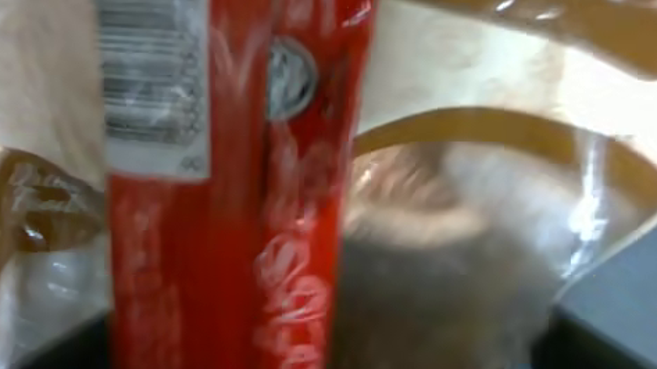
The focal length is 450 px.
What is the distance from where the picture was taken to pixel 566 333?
0.08 metres

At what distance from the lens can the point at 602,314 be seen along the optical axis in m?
0.09

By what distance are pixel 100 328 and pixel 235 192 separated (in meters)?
0.04

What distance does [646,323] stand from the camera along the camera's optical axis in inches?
3.67

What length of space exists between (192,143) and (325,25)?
0.02 m

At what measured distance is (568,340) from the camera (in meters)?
0.08

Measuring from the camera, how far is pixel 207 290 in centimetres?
6.0

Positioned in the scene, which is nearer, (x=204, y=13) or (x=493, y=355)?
(x=204, y=13)

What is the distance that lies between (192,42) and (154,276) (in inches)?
1.21

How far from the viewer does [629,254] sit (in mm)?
89

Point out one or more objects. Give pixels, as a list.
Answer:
- clear tan-printed bag (549, 128)

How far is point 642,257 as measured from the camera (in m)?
0.09

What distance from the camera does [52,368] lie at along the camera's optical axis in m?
0.07

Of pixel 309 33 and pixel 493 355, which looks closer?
pixel 309 33

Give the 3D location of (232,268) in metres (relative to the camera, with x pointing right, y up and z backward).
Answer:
(-0.013, -0.011, -0.059)

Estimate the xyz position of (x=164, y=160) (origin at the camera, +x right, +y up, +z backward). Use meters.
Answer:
(-0.020, 0.003, -0.056)
